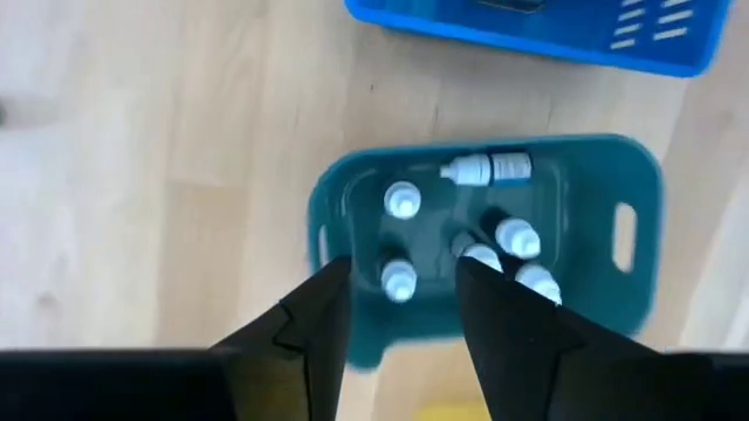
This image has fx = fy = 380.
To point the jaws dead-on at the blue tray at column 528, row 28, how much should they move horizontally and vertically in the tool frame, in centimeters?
The gripper should go 7.3 cm right and 7.5 cm up.
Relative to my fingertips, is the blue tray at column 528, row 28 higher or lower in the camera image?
In the camera image, the blue tray at column 528, row 28 appears higher than the fingertips.
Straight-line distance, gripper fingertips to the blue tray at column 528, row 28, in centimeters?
That's about 16.6 cm.
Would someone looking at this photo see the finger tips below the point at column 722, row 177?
Yes.
